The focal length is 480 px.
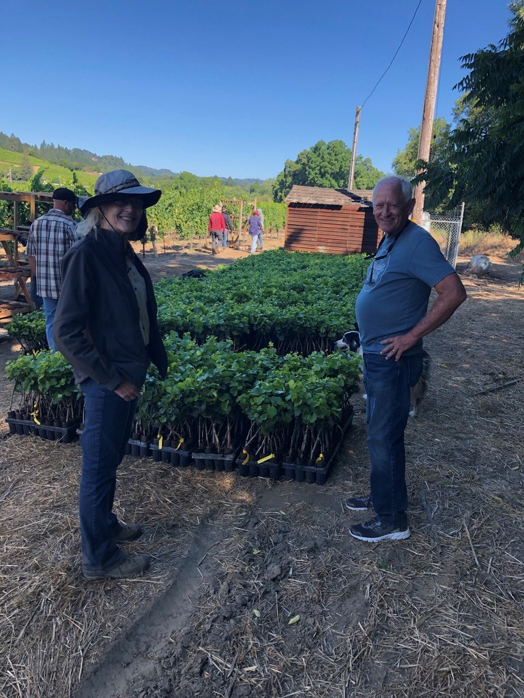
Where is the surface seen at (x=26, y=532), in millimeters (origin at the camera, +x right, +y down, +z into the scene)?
(-1628, 1265, 3311)

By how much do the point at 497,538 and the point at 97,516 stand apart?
266 cm

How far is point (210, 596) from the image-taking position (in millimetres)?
2789

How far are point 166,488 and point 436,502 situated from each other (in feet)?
7.07

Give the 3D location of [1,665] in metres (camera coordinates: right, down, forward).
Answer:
(-1.27, 1.54, 2.33)

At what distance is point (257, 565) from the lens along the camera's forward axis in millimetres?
3062

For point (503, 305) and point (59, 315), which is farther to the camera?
point (503, 305)

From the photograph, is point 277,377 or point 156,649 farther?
point 277,377

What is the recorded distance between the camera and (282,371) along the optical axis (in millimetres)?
4387

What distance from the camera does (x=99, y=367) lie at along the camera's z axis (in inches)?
96.5

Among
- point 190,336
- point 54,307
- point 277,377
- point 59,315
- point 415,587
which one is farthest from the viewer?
point 190,336

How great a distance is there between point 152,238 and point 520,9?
17340 millimetres

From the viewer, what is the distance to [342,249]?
22531 millimetres

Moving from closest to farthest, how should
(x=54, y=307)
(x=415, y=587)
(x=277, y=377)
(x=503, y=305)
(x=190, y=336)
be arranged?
1. (x=415, y=587)
2. (x=277, y=377)
3. (x=54, y=307)
4. (x=190, y=336)
5. (x=503, y=305)

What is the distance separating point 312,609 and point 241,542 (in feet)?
2.34

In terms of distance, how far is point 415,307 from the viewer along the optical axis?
285 centimetres

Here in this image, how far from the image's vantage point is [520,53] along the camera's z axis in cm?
508

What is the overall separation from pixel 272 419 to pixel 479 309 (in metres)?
10.7

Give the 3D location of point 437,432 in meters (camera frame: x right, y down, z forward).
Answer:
(1.86, 0.89, 5.10)

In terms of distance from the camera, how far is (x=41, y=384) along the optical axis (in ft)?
14.8

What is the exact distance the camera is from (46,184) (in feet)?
62.3

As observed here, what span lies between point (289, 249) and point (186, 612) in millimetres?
21489

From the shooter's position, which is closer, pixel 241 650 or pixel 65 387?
pixel 241 650
